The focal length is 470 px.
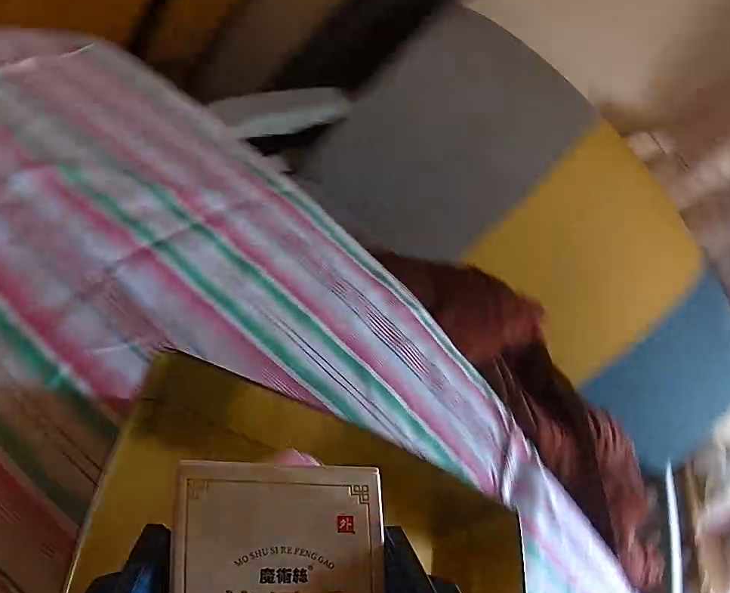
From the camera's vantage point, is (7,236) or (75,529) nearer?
(75,529)

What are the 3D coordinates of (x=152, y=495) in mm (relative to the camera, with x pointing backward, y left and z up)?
(-197, 105, -97)

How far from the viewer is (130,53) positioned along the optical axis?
0.872 m

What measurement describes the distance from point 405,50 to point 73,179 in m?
0.750

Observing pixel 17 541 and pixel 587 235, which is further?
pixel 587 235

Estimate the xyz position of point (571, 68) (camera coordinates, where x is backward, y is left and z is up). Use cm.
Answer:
(-96.6, -52.4, 58.4)

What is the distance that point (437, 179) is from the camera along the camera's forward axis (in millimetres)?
906

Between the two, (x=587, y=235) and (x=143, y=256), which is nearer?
(x=143, y=256)

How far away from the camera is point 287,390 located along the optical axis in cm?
30.5

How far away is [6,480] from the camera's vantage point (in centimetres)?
15.7

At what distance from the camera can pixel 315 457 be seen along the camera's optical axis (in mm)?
260

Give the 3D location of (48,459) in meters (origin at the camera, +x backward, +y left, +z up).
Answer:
(-0.178, 0.154, -0.074)

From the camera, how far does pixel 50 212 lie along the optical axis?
0.903ft

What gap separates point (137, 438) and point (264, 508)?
151 mm

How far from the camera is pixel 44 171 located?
29.6cm

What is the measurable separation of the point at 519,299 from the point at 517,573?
0.395 m

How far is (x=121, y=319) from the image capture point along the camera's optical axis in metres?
0.259

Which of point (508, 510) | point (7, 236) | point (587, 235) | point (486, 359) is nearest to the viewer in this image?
point (7, 236)

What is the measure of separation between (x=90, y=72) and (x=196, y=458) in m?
0.460

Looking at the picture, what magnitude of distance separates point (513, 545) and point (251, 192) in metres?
0.377

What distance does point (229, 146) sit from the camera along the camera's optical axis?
469 mm

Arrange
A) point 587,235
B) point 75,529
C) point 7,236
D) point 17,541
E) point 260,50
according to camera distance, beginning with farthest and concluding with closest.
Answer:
point 260,50 → point 587,235 → point 7,236 → point 75,529 → point 17,541

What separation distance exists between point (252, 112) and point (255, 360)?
43.9 centimetres
